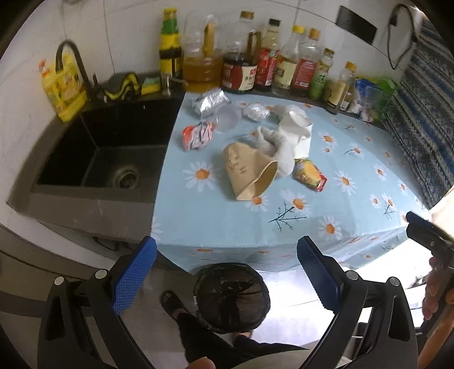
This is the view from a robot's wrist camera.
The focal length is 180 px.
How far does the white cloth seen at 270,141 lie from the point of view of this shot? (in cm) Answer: Roughly 30.3cm.
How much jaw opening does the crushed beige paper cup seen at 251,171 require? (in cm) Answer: Roughly 7.3cm.
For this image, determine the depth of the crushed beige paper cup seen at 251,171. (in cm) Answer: Roughly 25.8cm.
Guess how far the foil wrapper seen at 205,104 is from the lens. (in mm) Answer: Roughly 361mm.
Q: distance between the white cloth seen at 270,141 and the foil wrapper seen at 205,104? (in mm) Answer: Roughly 174mm.
